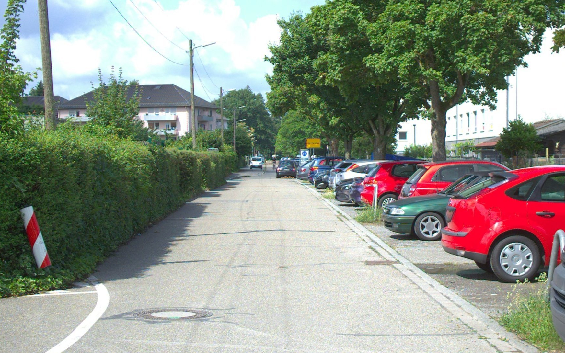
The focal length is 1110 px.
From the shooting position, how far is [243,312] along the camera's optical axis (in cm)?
1139

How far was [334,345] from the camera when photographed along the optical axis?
364 inches

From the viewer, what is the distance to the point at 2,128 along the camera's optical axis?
43.4 feet

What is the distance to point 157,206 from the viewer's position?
25600mm

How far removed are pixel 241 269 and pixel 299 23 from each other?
2897 cm

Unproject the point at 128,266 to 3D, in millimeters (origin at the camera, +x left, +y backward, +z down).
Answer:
(2198, -15827, 1273)

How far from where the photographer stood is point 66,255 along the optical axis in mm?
14140

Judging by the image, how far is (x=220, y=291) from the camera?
42.7ft

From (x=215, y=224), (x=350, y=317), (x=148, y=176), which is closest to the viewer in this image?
(x=350, y=317)

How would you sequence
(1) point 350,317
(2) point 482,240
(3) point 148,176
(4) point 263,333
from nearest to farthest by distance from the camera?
(4) point 263,333, (1) point 350,317, (2) point 482,240, (3) point 148,176

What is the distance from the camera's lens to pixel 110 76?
2807 cm

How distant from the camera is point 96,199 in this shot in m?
15.9

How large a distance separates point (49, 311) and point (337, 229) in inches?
542

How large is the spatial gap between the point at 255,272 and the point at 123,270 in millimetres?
1845

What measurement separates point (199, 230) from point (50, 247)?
10581 mm

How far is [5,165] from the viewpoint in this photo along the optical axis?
12741 millimetres

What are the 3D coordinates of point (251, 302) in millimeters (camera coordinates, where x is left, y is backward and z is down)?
(335, -12052, 1361)

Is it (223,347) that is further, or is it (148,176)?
(148,176)

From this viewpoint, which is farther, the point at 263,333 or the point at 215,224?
the point at 215,224

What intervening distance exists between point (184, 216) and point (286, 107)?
42.4m

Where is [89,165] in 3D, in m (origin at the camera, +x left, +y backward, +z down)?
(2.70, -15.52, -0.16)

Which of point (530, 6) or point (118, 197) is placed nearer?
point (118, 197)

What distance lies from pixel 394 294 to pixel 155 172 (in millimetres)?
12849
